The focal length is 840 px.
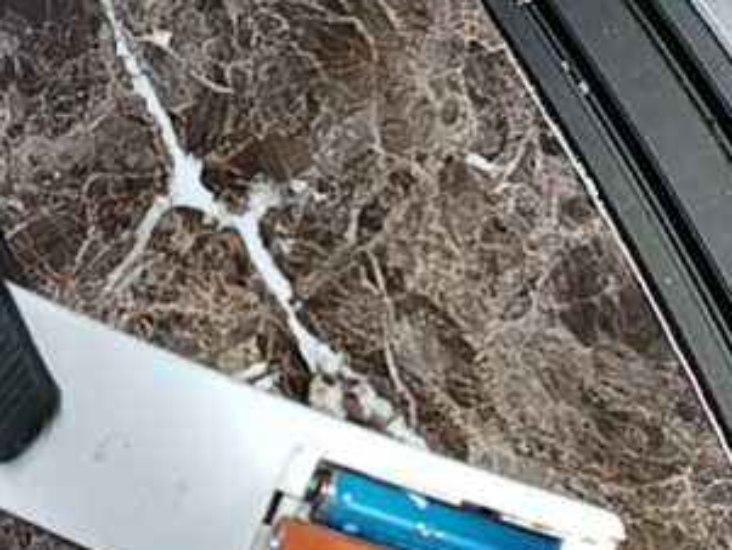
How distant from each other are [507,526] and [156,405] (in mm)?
61

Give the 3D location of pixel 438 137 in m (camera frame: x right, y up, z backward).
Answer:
(0.022, 0.041, -0.251)

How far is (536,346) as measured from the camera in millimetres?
233

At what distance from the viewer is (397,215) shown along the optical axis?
24.9cm

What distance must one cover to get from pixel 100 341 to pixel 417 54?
0.536 feet

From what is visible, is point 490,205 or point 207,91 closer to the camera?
point 490,205

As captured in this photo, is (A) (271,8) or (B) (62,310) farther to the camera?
(A) (271,8)

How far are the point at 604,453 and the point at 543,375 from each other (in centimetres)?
2.8

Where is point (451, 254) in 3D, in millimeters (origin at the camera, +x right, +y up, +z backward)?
(25, 6, -243)

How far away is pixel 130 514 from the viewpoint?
12.5cm

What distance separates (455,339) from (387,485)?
108 mm

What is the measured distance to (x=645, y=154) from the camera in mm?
239

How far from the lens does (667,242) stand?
0.762 ft

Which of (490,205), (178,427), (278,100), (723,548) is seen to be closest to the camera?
(178,427)

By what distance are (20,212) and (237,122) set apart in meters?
0.086

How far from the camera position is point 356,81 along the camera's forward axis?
261 millimetres

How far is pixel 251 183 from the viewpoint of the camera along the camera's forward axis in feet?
0.858

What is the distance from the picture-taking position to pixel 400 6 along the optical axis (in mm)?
263

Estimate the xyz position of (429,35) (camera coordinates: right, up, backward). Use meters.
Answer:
(0.021, 0.076, -0.259)

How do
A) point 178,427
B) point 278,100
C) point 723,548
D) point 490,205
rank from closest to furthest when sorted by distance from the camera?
point 178,427
point 723,548
point 490,205
point 278,100

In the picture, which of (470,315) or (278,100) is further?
(278,100)

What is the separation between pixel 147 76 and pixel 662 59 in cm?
17.3

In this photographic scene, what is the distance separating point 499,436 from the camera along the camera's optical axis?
0.230m
